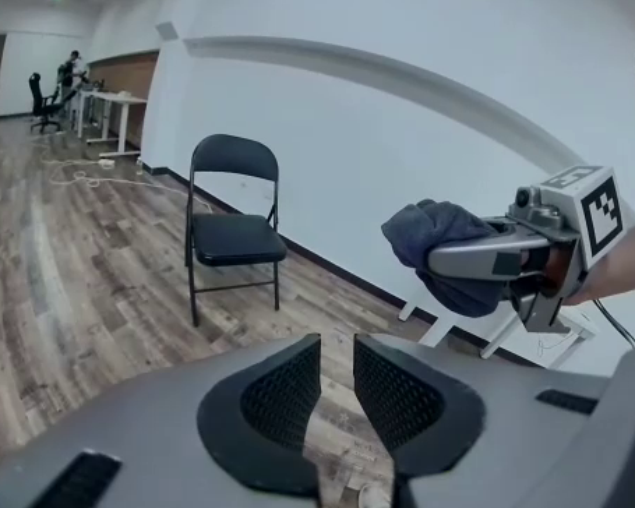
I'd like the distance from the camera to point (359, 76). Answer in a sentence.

Point (359, 76) has a depth from the camera of 1046mm.

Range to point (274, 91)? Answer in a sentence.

The distance between the lens and point (274, 91) is 1326mm.

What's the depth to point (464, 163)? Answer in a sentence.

The distance from the camera to point (464, 163) is 981mm.

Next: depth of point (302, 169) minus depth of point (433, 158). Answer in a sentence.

From the camera, point (302, 169) is more distant than point (433, 158) by 411mm.

